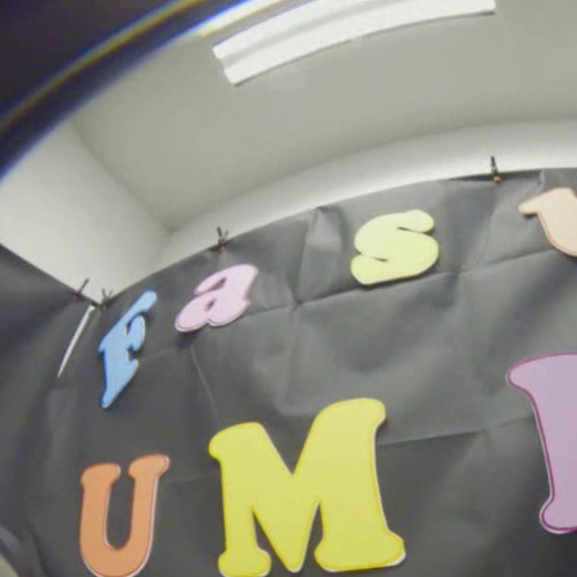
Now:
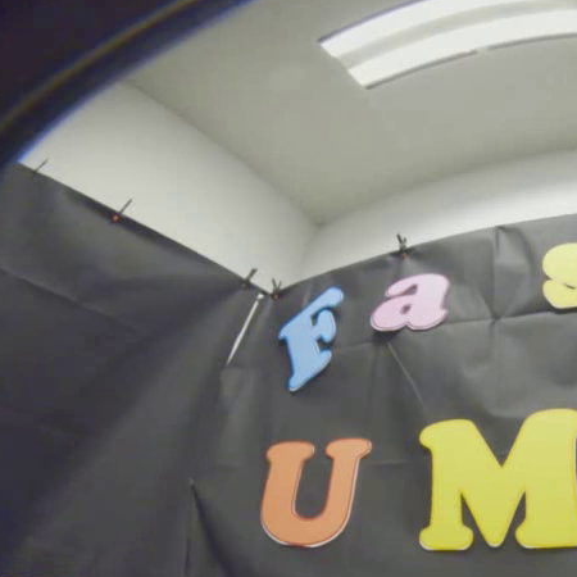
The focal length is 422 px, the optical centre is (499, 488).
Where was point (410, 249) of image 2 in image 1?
[229, 241]
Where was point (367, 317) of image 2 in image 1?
[174, 318]
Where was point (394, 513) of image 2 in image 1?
[193, 537]
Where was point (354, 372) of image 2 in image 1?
[158, 380]
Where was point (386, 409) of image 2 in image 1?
[185, 418]
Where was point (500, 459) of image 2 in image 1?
[291, 465]
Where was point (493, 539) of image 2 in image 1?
[291, 562]
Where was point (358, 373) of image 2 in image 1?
[161, 381]
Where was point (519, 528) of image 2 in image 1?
[319, 548]
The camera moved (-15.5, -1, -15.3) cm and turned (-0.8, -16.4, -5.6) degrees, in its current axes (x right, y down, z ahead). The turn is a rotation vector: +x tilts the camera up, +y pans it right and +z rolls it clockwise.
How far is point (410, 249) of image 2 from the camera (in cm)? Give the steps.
In image 1: (229, 241)
Lens distortion: too large to triangulate
Depth by eye ≈ 117.8 cm
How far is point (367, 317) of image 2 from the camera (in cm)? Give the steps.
In image 1: (174, 318)
Lens distortion: too large to triangulate
Depth by eye ≈ 113.8 cm
